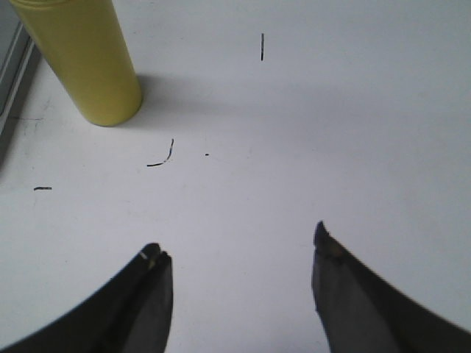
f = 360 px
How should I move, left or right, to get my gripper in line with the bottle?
left

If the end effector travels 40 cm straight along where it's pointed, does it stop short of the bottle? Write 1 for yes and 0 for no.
0

